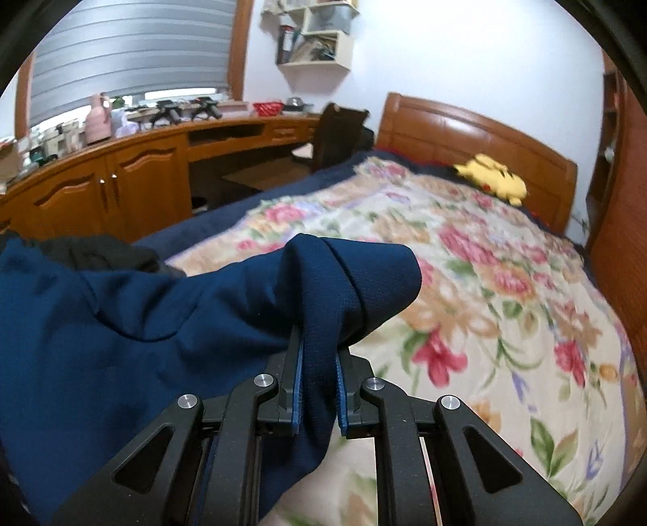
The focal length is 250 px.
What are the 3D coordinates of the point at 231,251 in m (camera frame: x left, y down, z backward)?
(0.184, -0.037, -0.516)

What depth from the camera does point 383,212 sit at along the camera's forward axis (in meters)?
0.780

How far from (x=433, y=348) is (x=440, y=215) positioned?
66.7 cm

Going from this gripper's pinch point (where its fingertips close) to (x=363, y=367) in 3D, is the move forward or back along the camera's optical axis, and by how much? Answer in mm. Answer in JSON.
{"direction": "back", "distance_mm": 48}

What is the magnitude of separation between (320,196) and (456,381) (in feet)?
2.371

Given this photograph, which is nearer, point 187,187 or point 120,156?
point 120,156

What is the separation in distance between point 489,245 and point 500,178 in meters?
0.678

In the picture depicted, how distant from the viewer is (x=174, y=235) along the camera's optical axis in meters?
0.537

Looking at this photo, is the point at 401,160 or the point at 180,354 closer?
the point at 180,354

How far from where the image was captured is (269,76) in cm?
149.2

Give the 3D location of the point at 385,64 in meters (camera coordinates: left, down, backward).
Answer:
(-0.506, -1.479, -1.299)

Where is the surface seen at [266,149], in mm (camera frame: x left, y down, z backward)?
(313, -746, -1418)

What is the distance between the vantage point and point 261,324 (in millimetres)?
123

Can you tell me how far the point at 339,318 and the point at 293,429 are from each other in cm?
4.4

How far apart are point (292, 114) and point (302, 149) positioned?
0.506 meters

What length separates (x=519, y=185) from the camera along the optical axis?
1.004 meters

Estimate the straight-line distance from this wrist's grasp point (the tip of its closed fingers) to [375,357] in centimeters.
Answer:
24.5

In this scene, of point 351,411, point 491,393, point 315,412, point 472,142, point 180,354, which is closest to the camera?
point 351,411

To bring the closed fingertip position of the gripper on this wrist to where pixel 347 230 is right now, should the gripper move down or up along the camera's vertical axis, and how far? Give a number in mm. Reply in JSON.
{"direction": "up", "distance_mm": 137}

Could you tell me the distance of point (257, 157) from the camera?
1.397 metres

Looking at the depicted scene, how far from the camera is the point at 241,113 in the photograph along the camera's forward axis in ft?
4.707

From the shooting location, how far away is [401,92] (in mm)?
1365

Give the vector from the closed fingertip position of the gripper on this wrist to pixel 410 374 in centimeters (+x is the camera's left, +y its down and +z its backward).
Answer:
(-13.5, 11.5, -18.8)

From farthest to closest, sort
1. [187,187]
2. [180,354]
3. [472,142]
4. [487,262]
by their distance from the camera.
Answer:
[472,142] → [187,187] → [487,262] → [180,354]

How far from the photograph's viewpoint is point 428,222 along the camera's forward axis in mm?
771

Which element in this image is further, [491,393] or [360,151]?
[360,151]

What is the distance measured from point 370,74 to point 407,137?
0.597 m
